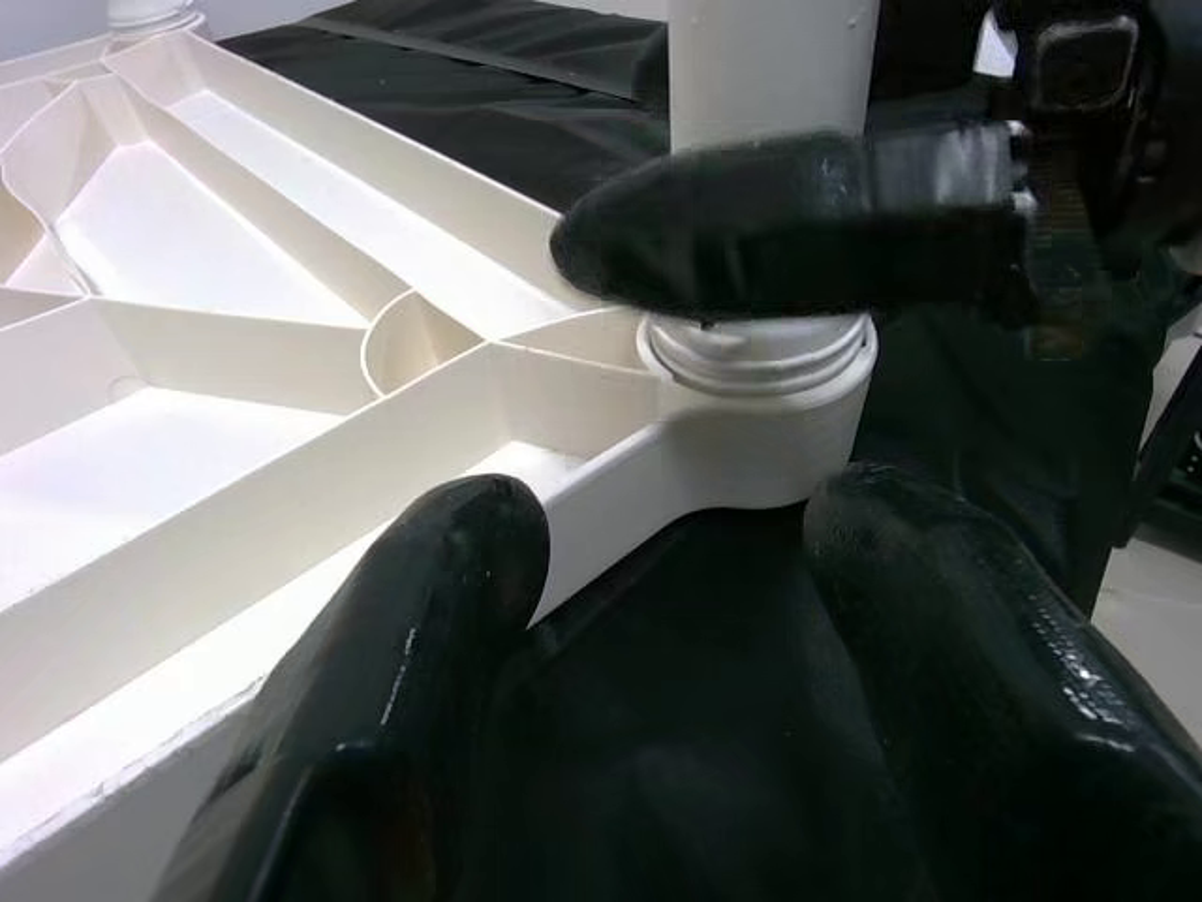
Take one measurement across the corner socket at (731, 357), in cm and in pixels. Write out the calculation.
Physical size ≈ 4.5 cm
Endpoints: (643, 357), (857, 357)
Size in pixels = 857 − 643 = 214 px
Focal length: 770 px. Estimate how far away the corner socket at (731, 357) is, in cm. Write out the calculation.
Distance = focal length × physical size / size in pixels = 770 × 4.5 / 214 = 16.2 cm
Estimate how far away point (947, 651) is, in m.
0.066
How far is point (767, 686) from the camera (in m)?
0.159
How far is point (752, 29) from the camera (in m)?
0.123
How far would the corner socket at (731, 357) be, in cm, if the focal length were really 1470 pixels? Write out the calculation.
Distance = focal length × physical size / size in pixels = 1470 × 4.5 / 214 = 30.9 cm
